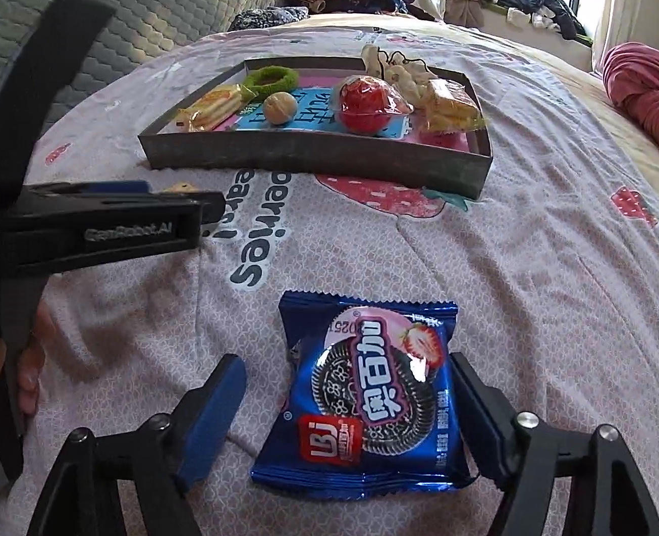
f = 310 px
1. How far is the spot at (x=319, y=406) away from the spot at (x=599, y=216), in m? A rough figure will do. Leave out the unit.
0.25
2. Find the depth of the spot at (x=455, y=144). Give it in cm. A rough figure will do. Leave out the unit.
24
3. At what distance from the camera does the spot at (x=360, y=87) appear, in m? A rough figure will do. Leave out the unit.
0.21
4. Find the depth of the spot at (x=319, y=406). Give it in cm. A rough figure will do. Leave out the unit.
9
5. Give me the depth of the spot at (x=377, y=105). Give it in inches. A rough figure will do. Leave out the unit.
8
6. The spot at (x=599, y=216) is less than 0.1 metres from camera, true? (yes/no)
no
